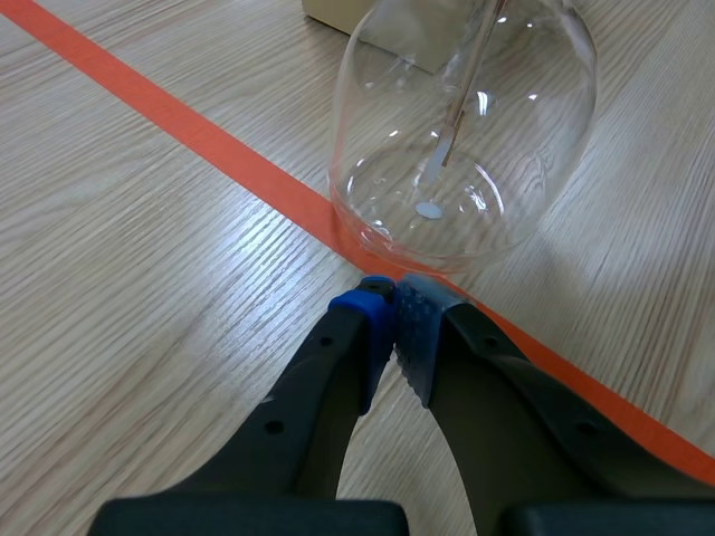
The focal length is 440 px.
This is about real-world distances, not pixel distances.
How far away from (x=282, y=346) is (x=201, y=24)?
0.698 feet

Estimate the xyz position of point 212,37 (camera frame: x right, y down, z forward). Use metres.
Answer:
(-0.087, -0.141, 0.255)

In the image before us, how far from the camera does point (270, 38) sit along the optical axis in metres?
0.259

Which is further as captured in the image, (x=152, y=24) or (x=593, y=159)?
(x=152, y=24)

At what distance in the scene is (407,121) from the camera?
0.227 meters

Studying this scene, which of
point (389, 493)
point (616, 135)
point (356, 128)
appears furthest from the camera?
point (616, 135)

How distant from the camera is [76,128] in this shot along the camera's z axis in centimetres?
21.0

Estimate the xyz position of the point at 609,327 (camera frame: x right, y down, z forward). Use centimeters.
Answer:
(10.4, 2.1, 18.2)

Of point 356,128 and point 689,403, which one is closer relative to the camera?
point 689,403

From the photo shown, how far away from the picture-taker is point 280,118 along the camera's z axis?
0.225 metres

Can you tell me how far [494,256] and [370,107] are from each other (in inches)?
4.02

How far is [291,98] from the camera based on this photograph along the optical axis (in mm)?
234

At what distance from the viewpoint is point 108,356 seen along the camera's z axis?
0.157m

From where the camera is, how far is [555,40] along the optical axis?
288 millimetres

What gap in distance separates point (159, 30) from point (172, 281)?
0.172 meters

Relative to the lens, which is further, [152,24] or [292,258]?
[152,24]

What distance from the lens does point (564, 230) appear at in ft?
0.678

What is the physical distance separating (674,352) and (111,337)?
222 millimetres

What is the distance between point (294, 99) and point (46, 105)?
0.122 metres

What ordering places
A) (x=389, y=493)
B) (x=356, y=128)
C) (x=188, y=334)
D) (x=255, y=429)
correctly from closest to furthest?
(x=255, y=429)
(x=389, y=493)
(x=188, y=334)
(x=356, y=128)

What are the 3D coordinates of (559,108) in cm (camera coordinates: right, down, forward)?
(11.4, -9.8, 25.2)

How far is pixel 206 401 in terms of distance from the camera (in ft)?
0.500

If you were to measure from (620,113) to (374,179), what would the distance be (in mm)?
163
